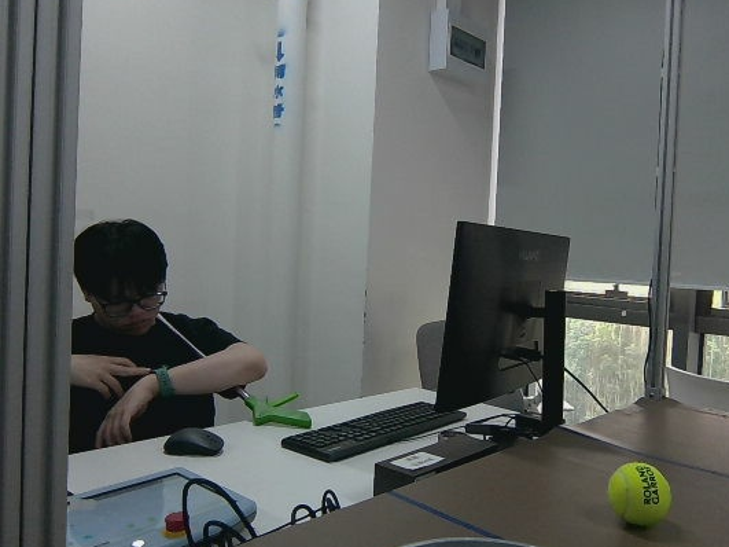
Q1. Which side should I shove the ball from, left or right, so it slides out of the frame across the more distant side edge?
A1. right

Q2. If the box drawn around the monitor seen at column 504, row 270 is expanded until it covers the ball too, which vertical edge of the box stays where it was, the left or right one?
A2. left

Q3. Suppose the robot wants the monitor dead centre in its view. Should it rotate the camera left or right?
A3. right

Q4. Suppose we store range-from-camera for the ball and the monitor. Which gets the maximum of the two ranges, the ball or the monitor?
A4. the monitor

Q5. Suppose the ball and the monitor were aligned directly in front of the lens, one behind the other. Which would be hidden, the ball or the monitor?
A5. the monitor

